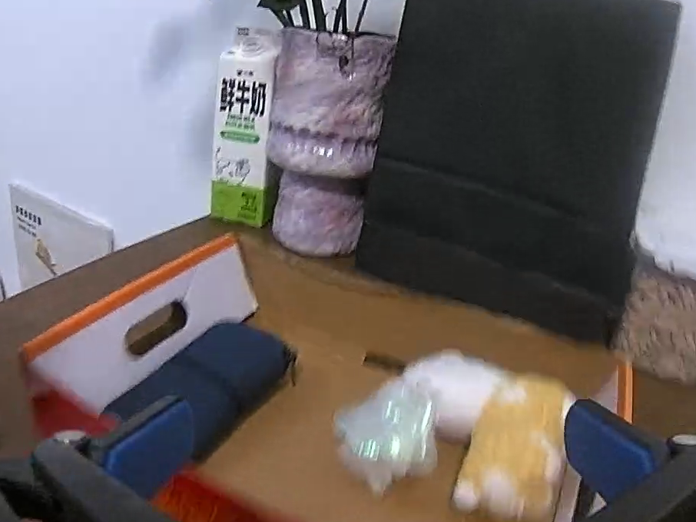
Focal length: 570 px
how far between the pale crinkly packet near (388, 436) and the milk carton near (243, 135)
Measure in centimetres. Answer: approximately 44.6 centimetres
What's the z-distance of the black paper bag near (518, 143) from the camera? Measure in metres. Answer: approximately 0.486 metres
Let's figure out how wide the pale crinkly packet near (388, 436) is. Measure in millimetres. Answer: approximately 59 millimetres
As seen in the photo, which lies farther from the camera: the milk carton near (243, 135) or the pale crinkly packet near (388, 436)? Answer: the milk carton
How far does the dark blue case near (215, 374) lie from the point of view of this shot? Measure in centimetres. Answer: approximately 36.0 centimetres
